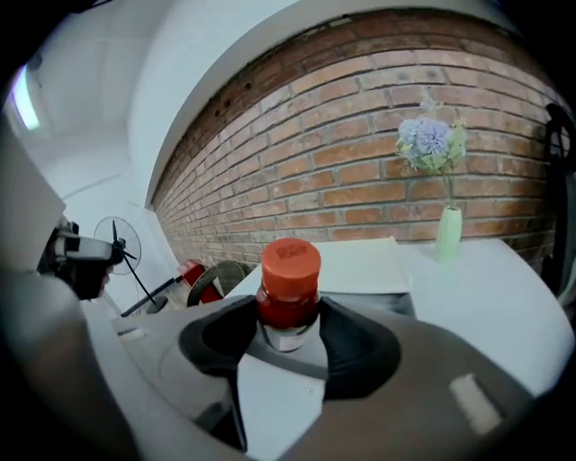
The point at 236,127 appears at a camera distance of 443 mm.
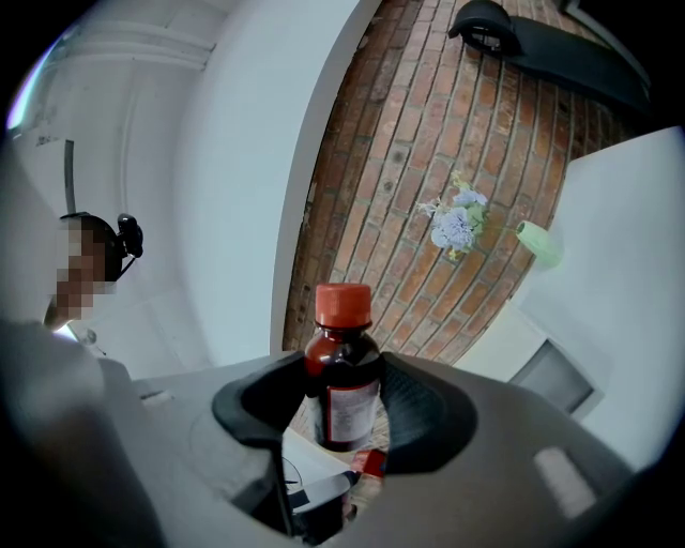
The bottle @ 345,369 appears at a camera distance of 74 mm.
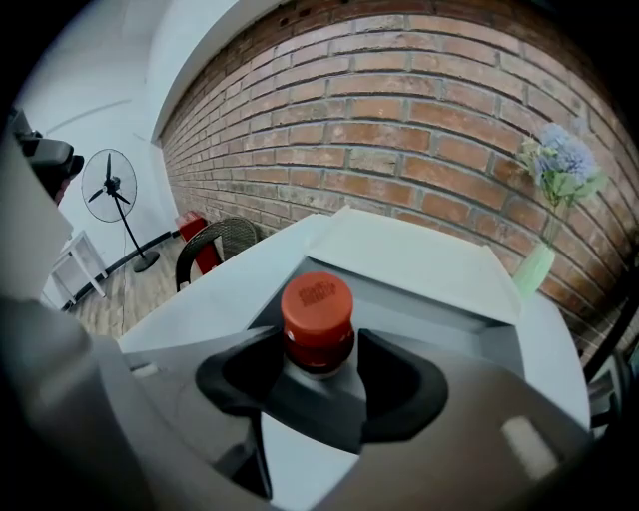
The point at 208,292 appears at a camera distance of 197 mm.
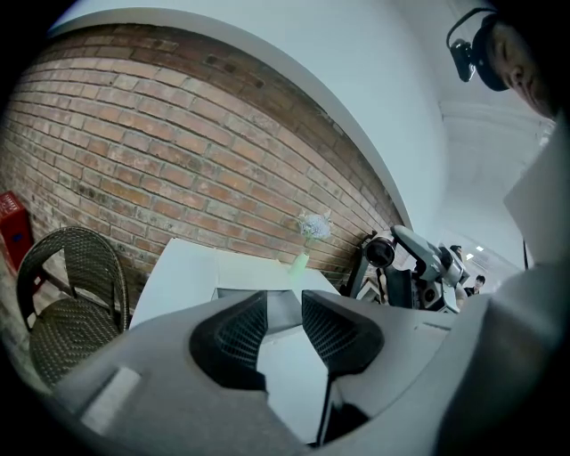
The box @ 277,307 appears at a camera distance of 389 mm.
